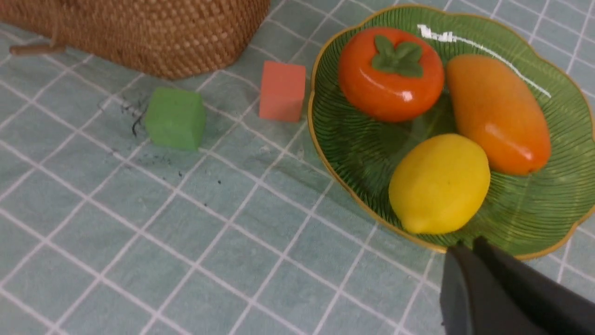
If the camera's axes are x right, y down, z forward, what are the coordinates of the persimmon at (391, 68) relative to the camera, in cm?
(6.7, -8.4, 33.3)

